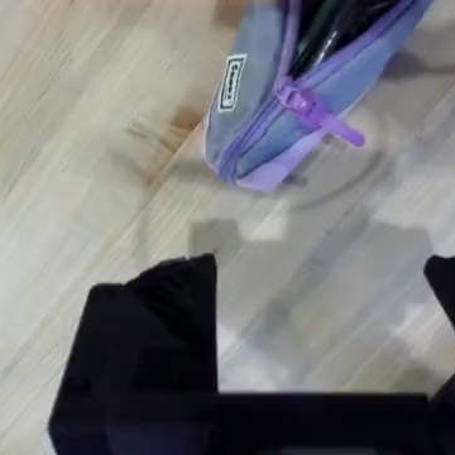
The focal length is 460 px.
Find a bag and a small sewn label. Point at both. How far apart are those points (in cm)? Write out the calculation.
Bag: at (278, 105), depth ≈ 28.0 cm
Small sewn label: at (230, 84), depth ≈ 32.1 cm
Gap across the image ≈ 3.8 cm
Depth gap = 32.1 − 28.0 = 4.1 cm
Straight-line distance = √(gap across the image² + depth gap²) = √(3.8² + 4.1²) = 5.6 cm
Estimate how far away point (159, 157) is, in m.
0.383
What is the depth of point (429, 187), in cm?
36.3
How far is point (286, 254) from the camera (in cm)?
37.8
